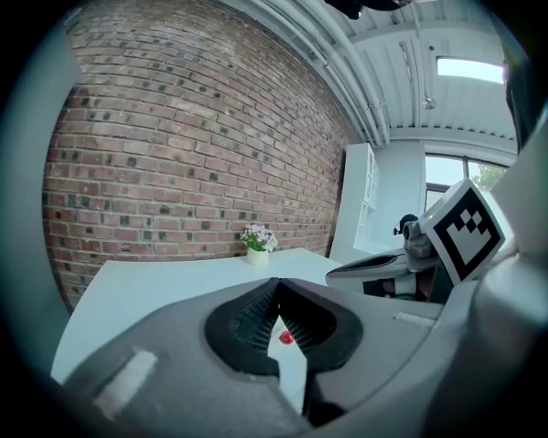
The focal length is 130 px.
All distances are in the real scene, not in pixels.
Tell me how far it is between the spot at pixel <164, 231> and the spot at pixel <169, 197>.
approximately 0.146 m
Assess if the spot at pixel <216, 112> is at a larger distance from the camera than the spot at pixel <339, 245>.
no
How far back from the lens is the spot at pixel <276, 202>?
approximately 0.820 m
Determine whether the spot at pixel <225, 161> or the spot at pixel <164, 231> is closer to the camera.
the spot at pixel <164, 231>
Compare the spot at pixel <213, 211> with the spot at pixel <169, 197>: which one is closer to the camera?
the spot at pixel <169, 197>
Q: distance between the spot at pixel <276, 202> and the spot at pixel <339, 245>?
approximately 0.944 m
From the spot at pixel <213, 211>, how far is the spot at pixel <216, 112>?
approximately 0.478 m
